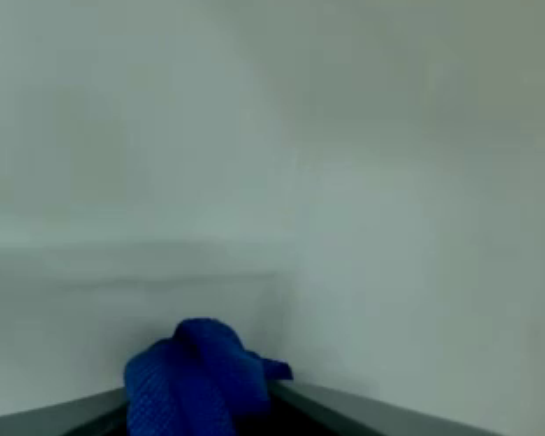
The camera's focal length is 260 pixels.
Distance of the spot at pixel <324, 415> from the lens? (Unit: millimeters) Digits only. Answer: 63
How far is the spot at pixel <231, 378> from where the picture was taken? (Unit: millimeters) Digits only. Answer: 73
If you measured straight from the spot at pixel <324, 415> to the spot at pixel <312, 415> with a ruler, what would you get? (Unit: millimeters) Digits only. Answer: 3
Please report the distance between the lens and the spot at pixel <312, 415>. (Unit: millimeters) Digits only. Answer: 63
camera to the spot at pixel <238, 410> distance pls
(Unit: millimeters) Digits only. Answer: 69
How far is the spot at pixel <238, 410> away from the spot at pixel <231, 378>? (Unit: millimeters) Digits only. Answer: 10
